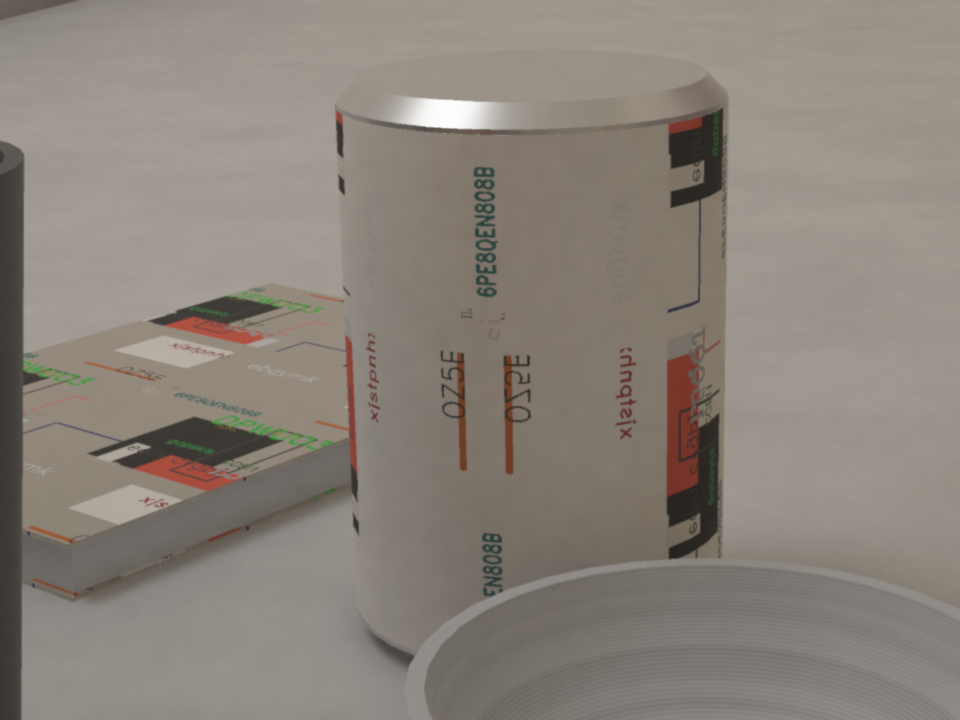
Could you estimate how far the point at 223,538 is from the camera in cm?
44.9

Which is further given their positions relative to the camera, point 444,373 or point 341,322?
point 341,322

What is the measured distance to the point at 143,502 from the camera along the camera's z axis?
0.44 m

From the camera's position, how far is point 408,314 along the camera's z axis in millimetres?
359

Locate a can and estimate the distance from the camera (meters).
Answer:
(529,322), 0.351 meters

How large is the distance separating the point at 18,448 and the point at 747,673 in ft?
0.42

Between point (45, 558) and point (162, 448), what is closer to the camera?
point (45, 558)

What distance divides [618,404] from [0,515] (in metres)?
0.11

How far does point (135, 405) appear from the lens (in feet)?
1.65

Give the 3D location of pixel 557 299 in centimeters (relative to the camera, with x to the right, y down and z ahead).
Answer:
(1.4, -1.1, 35.0)

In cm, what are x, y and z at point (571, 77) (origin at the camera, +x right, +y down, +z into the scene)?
(1.7, -5.2, 37.0)

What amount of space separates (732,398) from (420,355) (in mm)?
198

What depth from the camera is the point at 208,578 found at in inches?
16.85

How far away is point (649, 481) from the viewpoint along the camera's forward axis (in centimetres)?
36.5

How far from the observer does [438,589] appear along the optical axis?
37.1 centimetres

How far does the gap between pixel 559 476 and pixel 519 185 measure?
0.05 metres

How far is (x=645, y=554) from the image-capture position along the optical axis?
36.9 cm

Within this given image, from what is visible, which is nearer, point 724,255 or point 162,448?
point 724,255
